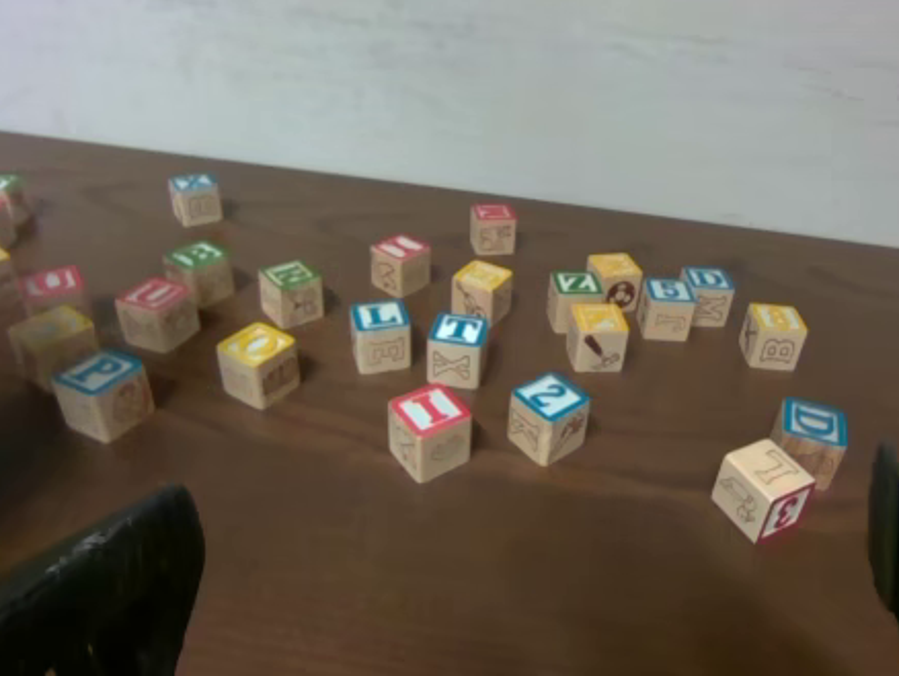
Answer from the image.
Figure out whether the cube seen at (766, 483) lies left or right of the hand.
Right for the cube seen at (766, 483).
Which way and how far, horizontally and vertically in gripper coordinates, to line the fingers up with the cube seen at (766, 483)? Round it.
It's 10 cm to the right and 13 cm down in the gripper's frame.
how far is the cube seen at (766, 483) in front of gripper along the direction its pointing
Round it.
About 17 cm along the axis.
